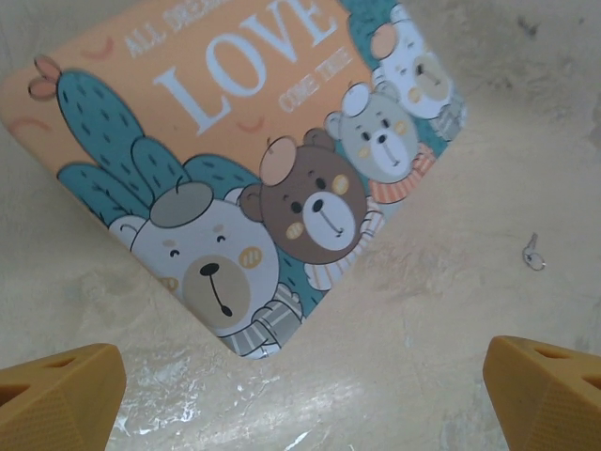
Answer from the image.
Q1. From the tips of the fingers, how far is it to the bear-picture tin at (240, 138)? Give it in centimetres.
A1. 8.4

